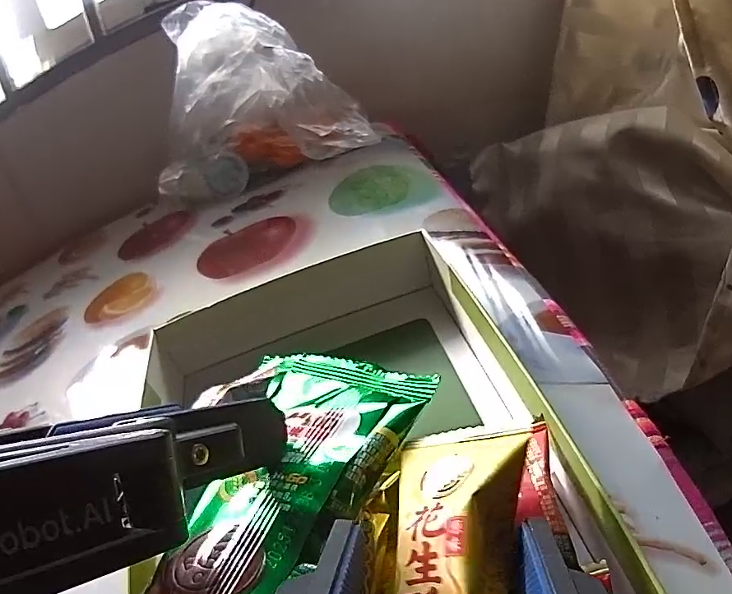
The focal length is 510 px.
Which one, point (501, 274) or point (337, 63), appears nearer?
point (501, 274)

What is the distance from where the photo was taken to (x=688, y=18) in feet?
1.16

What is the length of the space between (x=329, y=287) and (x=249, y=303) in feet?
0.13

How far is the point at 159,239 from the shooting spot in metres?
0.46

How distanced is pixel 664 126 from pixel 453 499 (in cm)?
48.0

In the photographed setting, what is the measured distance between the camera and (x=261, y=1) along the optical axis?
51.5 cm

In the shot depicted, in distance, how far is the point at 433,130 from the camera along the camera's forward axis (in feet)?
2.04

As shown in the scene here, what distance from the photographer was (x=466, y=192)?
60.9cm

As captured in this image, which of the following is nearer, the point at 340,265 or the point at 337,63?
the point at 340,265

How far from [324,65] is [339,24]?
55 millimetres

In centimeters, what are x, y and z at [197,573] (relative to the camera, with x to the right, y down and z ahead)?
(-4.6, 6.9, 11.2)

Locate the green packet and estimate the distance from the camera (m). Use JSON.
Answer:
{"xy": [273, 483], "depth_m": 0.130}

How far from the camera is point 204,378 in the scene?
254mm

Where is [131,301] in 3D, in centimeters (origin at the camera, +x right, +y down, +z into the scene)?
(-18.5, -0.4, 37.1)

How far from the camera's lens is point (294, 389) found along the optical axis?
6.40 inches

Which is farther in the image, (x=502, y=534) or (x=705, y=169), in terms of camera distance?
(x=705, y=169)

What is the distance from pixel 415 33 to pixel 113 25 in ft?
1.22

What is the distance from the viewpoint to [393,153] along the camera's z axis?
1.502 ft
